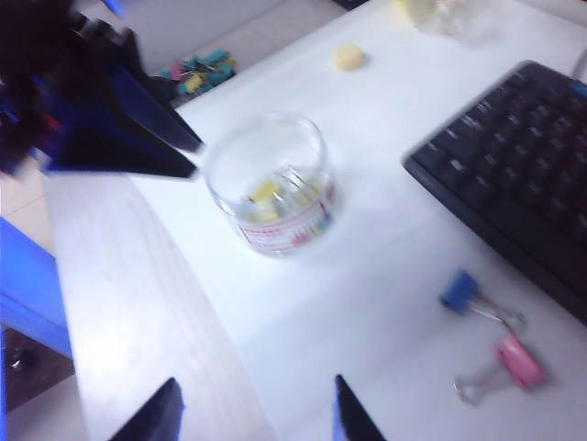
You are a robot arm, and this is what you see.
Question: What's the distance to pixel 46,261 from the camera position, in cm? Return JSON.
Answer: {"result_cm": 83.9}

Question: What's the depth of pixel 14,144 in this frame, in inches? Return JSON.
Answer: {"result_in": 7.7}

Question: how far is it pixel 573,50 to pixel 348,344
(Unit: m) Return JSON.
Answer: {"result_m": 0.357}

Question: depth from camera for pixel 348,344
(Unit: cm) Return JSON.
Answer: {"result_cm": 28.8}

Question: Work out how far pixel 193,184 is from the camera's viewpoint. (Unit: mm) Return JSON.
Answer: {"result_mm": 424}

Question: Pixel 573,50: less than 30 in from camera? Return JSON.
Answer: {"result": true}

